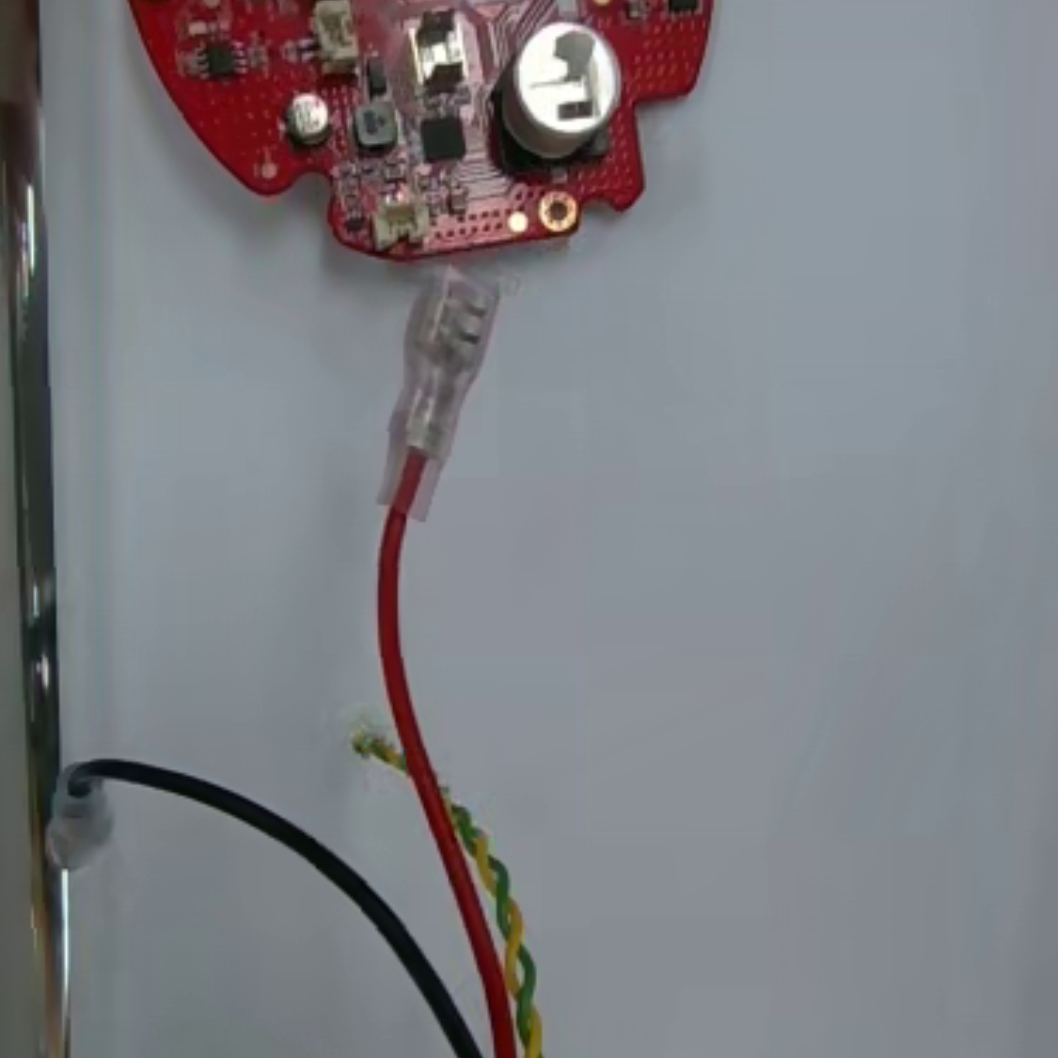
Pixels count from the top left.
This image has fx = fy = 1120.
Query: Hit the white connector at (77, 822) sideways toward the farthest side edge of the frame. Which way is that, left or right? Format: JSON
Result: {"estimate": "right"}
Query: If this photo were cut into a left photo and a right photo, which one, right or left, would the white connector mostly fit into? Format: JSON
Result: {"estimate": "left"}
